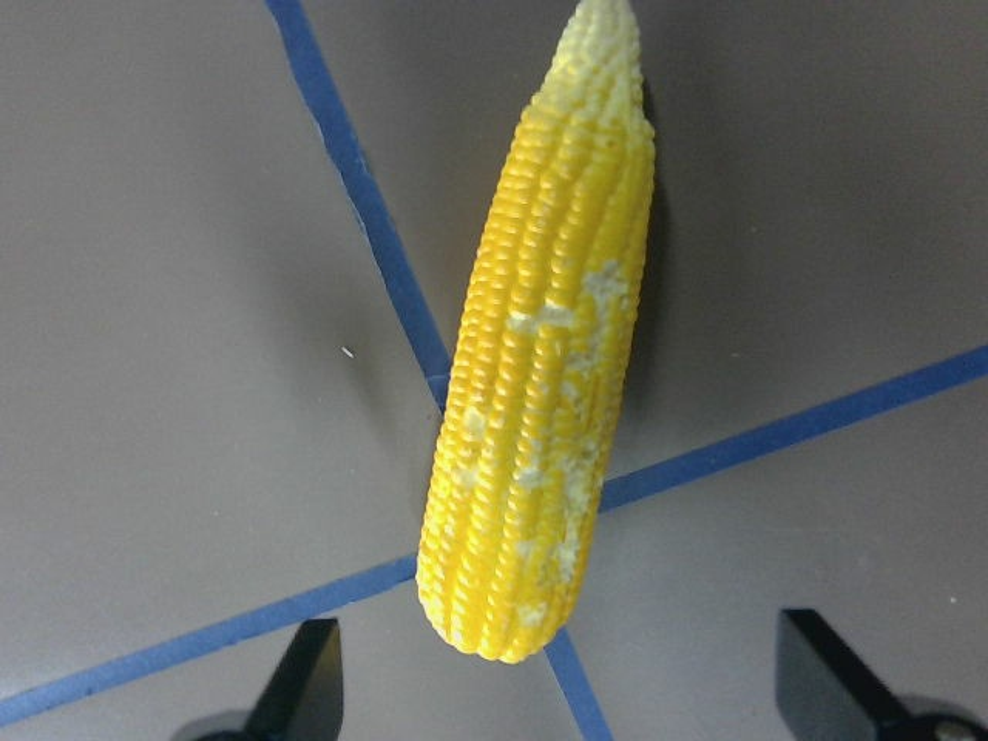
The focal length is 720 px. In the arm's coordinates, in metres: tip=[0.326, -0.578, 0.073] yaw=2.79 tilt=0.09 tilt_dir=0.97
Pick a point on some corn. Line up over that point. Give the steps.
Corn: pixel (541, 371)
Spot straight below the gripper: (547, 553)
Gap right in the image: about -0.001 m
Gap up in the image: about 0.052 m
Image right, in the arm's axes = (cos(yaw), sin(yaw)) = (cos(2.79), sin(2.79)) = (-0.939, 0.344)
Image up, in the arm's axes = (-sin(yaw), cos(yaw)) = (-0.344, -0.939)
Move = gap right * image right + gap up * image up = -0.001 * (-0.939, 0.344) + 0.052 * (-0.344, -0.939) = (-0.017, -0.049) m
New position = tip + move = (0.326, -0.578) + (-0.017, -0.049) = (0.309, -0.627) m
Distance to move = sqrt((-0.017)^2 + (-0.049)^2) = 0.052 m
Lined up before the move (within 0.02 m)? 0.052 >= 0.02, so no
